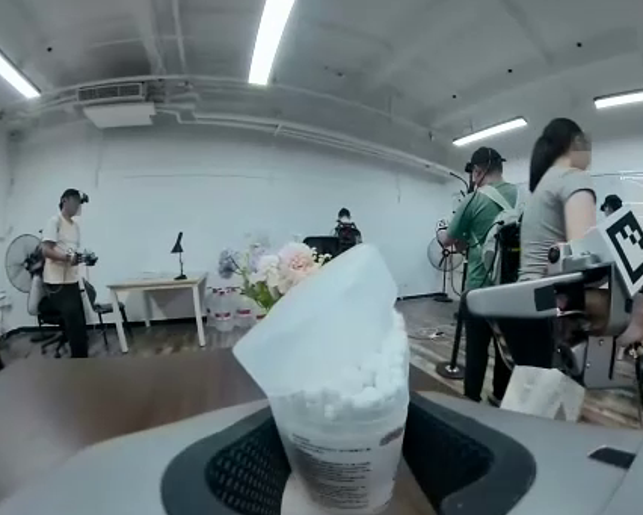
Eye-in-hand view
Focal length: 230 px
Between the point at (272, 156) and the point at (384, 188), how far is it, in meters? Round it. 1.98 m
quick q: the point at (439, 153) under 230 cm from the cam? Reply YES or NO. NO
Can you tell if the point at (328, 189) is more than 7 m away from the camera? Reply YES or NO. NO
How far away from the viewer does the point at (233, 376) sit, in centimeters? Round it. 47 cm
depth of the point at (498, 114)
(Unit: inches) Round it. 120 in
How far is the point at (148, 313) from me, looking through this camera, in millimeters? 2681 mm
